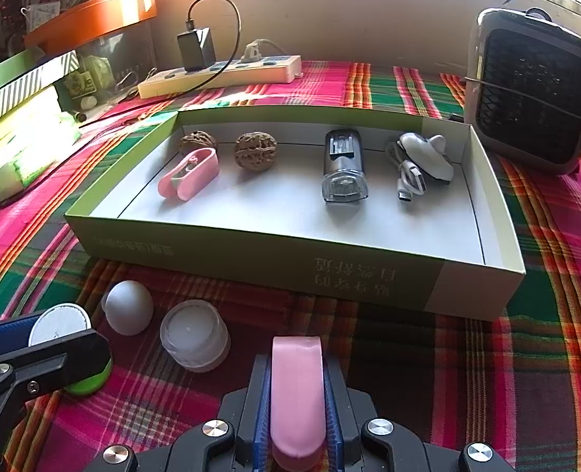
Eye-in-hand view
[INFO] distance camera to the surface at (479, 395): 10.6 cm
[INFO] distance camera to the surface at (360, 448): 6.7 cm
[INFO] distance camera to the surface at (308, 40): 53.6 cm
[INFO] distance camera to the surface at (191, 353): 11.7 cm
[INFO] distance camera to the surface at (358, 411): 8.1 cm
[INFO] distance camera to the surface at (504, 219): 13.4 cm
